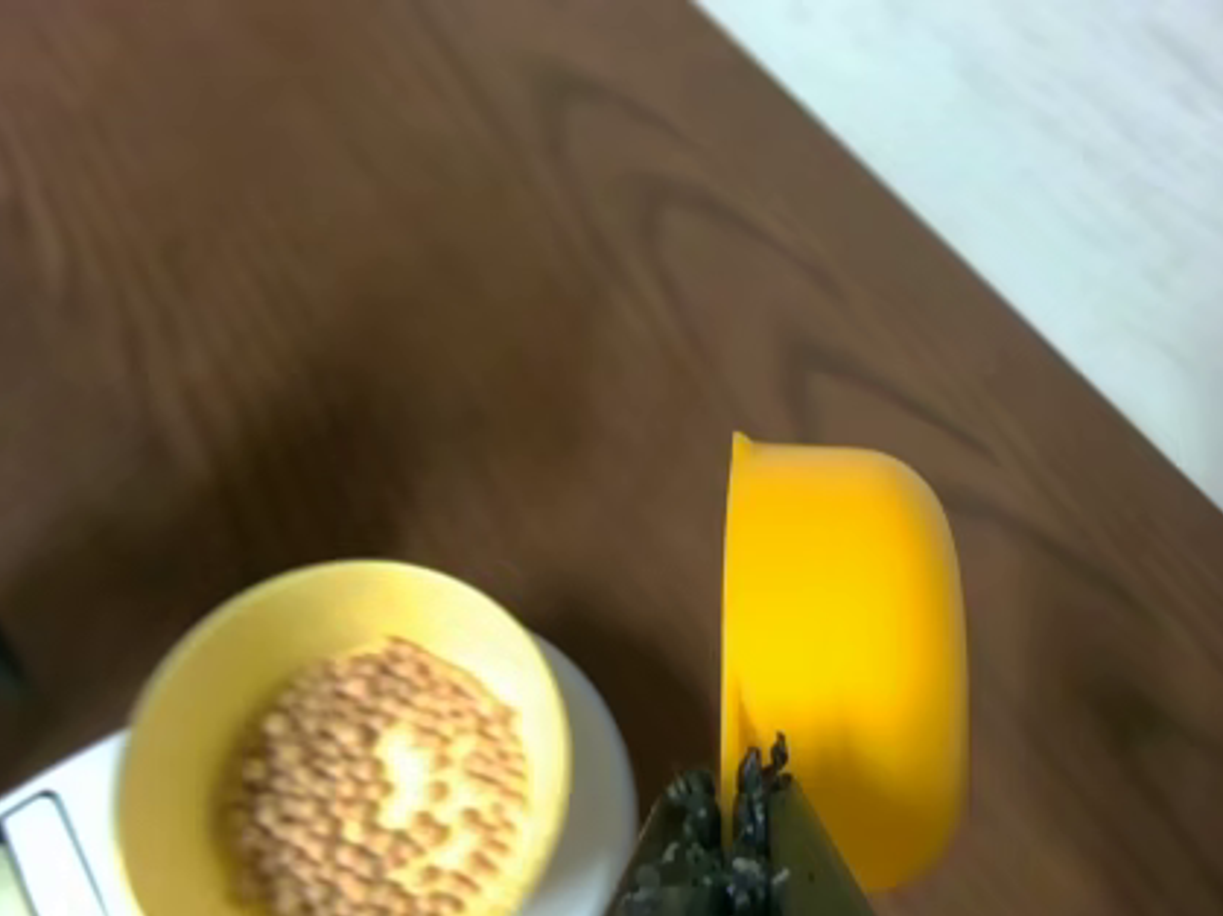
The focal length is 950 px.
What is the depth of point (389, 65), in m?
0.48
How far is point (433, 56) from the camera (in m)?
0.49
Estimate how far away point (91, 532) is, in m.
0.36
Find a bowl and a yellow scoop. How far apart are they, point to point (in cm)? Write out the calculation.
Bowl: pixel (322, 611), depth ≈ 28.9 cm
Yellow scoop: pixel (842, 584), depth ≈ 11.5 cm
Difference in the image plane ≈ 13.4 cm
Depth difference = 28.9 − 11.5 = 17.4 cm
Total distance = √(difference in the image plane² + depth difference²) = √(13.4² + 17.4²) = 22.0 cm
